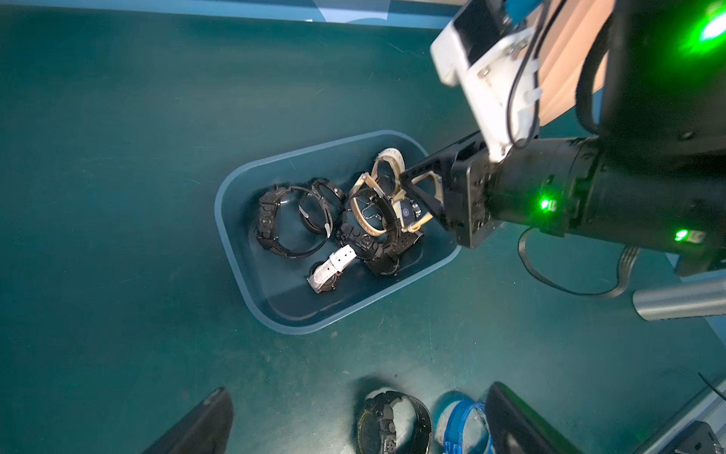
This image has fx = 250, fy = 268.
The gripper's remaining advance to be level with the black-strapped watch near (x=376, y=428) is 7 centimeters.
The off-center distance of the blue-grey storage box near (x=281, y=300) from the gripper centerline is 8 centimeters to the left.
Looking down the gripper's axis, the fingertips are behind the blue-grey storage box by 15 centimeters.
In the wrist camera frame, the gripper points at the black-strapped watch near (x=376, y=428) by going down.
